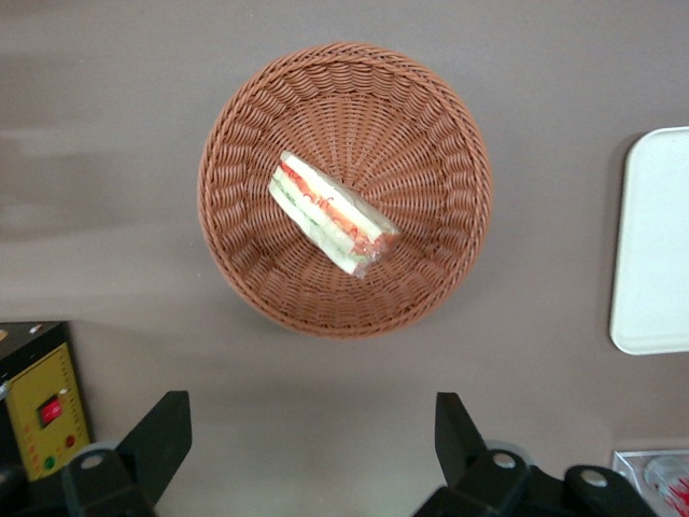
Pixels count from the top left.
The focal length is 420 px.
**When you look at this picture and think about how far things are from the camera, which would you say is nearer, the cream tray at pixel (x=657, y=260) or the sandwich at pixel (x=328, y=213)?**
The sandwich.

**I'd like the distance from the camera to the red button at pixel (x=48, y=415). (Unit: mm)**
464 mm.

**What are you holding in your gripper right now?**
My gripper isn't holding anything; its black jaws are open and empty.

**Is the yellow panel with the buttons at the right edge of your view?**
No, the yellow panel is at the left edge, towards the bottom.

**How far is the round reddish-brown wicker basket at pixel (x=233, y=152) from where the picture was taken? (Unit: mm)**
422 mm.

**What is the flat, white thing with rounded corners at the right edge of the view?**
A white tray

